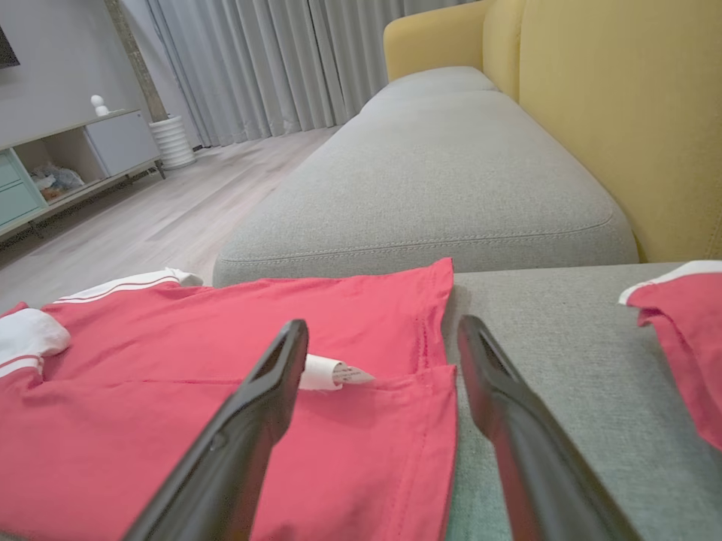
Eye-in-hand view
- Give the depth of the spot at (318, 102) relative to the camera.
a. 343.9 cm
b. 594.2 cm
c. 199.0 cm
- a. 343.9 cm
- I want the depth gap: how far behind the spot at (81, 460) is the spot at (711, 88)?
a. 13.9 cm
b. 8.6 cm
c. 5.3 cm
- a. 13.9 cm
- Checking: how far is the spot at (699, 305) from my camera right now?
a. 3.8 cm
b. 26.7 cm
c. 7.2 cm
d. 13.9 cm
- d. 13.9 cm
- what is distance of the spot at (95, 250) to the camera
a. 503.4 cm
b. 174.6 cm
c. 296.5 cm
- b. 174.6 cm
- Which is the far one, the spot at (705, 319) or the spot at (479, 382)?
a. the spot at (479, 382)
b. the spot at (705, 319)
- b. the spot at (705, 319)
- What is the direct line distance between the spot at (705, 319) and the spot at (711, 88)?
a. 31.1 cm
b. 17.0 cm
- a. 31.1 cm
